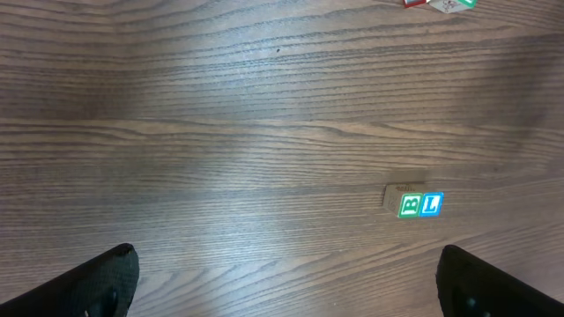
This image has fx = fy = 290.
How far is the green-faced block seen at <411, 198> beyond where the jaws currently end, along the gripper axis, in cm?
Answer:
About 20.2 centimeters
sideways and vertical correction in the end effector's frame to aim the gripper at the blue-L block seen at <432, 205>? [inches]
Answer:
6.9 inches right / 4.9 inches down
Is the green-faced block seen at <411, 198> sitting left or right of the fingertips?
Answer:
Right
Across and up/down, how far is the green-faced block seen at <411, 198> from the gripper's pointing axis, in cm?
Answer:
14.8 centimeters right / 11.1 centimeters down
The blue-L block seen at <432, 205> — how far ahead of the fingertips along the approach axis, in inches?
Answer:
About 8.1 inches
